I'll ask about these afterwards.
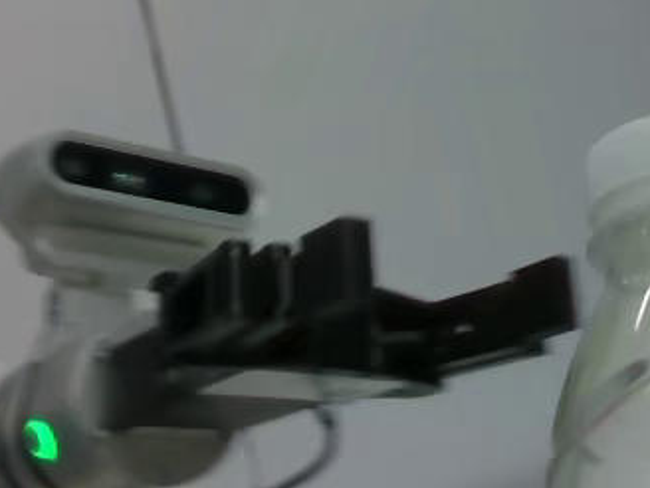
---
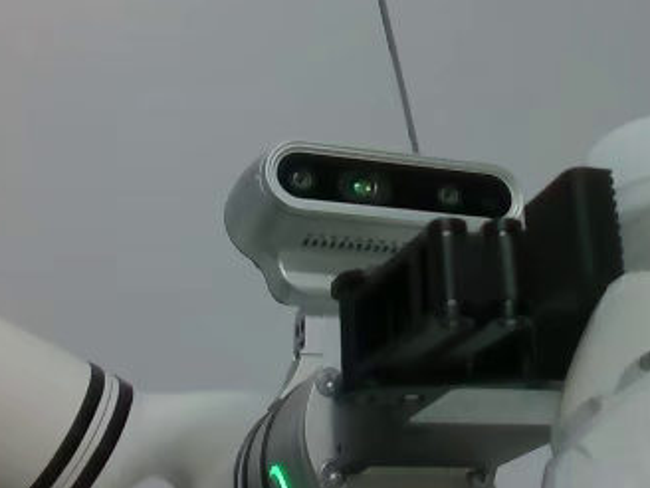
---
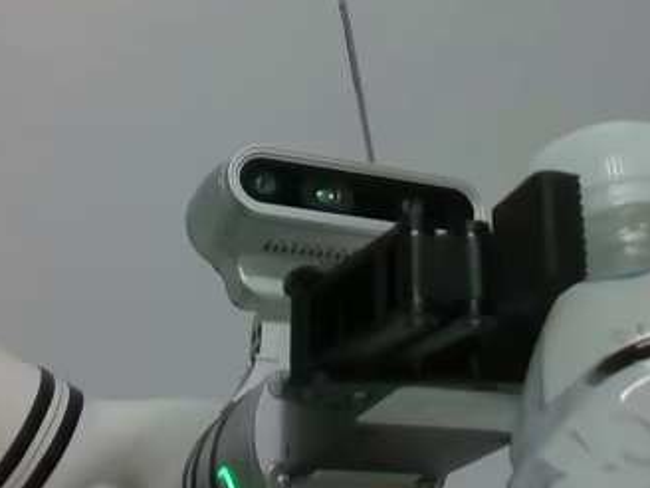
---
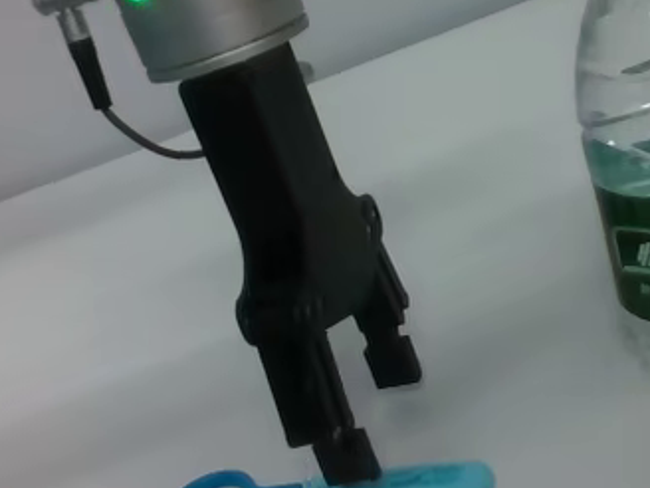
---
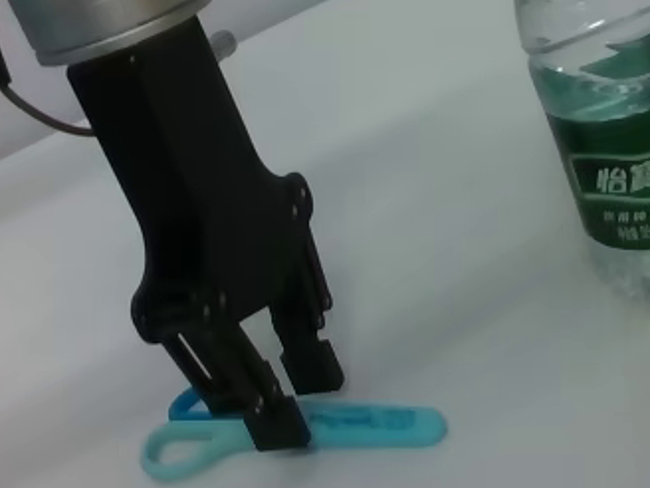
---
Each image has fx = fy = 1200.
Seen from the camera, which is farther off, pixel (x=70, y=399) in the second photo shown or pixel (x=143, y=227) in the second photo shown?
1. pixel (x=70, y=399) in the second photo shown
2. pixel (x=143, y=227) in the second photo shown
2
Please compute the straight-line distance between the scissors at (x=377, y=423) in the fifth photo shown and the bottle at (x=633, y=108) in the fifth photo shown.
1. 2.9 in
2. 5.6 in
2
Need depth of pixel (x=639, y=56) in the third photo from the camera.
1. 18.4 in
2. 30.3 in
2
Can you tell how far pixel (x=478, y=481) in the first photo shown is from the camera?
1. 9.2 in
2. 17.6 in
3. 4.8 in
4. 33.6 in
4
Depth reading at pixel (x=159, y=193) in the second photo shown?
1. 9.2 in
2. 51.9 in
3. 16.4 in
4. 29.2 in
4
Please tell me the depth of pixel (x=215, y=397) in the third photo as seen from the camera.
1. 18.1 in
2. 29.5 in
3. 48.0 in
2
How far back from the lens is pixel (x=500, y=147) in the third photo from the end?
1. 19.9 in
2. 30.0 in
2
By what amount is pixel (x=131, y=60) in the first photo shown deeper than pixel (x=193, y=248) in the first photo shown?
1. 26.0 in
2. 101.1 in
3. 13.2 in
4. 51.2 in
3
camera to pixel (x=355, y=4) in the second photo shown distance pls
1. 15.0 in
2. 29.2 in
2
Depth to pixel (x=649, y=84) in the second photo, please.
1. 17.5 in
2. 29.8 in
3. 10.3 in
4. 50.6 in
2
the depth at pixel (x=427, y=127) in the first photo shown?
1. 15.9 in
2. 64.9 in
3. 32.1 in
3
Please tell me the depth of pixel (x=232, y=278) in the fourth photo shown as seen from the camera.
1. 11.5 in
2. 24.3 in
2
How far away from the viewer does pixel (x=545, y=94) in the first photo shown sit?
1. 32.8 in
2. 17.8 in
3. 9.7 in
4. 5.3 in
1
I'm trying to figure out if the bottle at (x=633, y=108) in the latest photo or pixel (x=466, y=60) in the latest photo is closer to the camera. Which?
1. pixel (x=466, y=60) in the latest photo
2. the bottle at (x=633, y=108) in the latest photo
2
